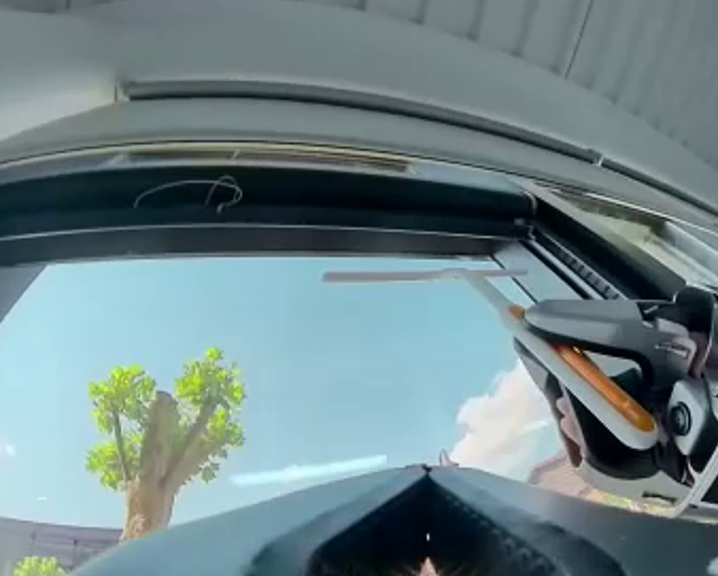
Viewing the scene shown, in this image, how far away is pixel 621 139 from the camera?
112.9 cm

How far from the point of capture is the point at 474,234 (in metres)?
0.366

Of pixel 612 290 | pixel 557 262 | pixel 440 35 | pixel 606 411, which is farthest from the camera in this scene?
pixel 440 35

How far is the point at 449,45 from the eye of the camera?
0.970 metres

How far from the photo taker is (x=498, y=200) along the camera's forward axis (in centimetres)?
39.0

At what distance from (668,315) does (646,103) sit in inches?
80.38

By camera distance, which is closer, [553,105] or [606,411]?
[606,411]

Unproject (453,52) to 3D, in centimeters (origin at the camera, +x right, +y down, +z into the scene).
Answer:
(29.6, -84.6, 96.9)

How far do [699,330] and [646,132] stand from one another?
1.905 metres

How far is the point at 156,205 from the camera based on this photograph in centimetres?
29.7

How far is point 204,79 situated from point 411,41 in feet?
2.156

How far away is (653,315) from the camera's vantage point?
13.7cm

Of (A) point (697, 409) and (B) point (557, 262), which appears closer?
(A) point (697, 409)

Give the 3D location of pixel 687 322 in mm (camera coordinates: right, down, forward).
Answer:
(191, 17, 127)

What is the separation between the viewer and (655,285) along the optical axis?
23.5 centimetres

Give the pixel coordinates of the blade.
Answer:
(398,277)

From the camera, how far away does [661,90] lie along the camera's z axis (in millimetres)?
1156

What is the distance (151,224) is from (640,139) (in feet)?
6.438
